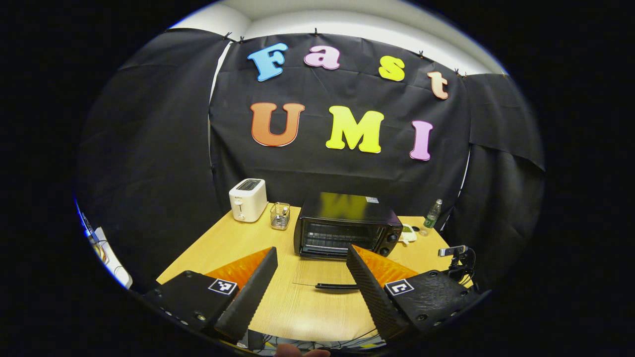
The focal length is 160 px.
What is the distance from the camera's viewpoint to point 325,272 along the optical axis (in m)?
0.40

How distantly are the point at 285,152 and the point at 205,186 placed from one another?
1.737ft

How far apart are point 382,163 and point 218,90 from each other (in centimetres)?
109.6

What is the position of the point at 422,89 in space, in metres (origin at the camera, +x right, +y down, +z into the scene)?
(0.660, -0.656, 0.660)

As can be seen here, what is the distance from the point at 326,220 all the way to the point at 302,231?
83 mm

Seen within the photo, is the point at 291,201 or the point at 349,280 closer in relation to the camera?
the point at 349,280

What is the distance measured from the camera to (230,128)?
0.76 metres

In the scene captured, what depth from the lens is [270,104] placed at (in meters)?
0.74

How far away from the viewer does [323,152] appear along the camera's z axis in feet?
2.74

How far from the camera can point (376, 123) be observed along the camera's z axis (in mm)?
782

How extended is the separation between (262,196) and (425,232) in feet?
2.62

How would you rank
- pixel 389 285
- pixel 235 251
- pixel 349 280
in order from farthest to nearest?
pixel 235 251, pixel 349 280, pixel 389 285

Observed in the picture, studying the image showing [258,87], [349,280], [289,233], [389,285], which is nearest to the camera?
[389,285]

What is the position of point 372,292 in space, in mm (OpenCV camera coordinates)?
(34, 78, 72)

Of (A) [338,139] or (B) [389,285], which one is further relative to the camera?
(A) [338,139]

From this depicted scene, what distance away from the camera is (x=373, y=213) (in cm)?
46.3

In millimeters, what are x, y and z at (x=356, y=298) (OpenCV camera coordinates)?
(105, 352, 303)

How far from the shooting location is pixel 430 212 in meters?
0.56

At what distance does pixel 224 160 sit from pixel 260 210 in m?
0.43

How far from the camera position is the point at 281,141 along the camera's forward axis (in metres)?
0.81

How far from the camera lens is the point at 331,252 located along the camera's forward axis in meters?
0.46

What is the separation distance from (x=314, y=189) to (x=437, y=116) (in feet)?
3.08

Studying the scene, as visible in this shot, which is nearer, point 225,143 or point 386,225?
point 386,225
